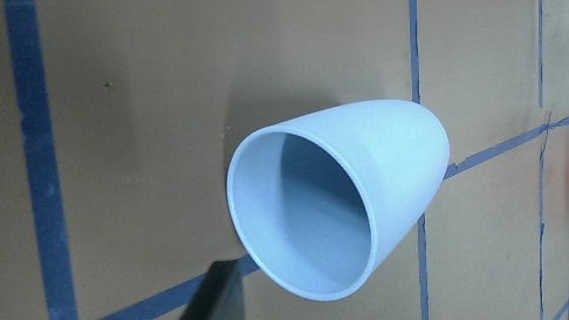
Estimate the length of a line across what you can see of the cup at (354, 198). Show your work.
Actual span ~ 7.7 cm
Endpoints: (271, 125), (401, 239)
Apparent span = sqrt((401 - 271)**2 + (239 - 125)**2) = 173 px
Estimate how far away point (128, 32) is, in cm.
20.7
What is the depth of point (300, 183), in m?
0.276
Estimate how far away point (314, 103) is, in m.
0.292
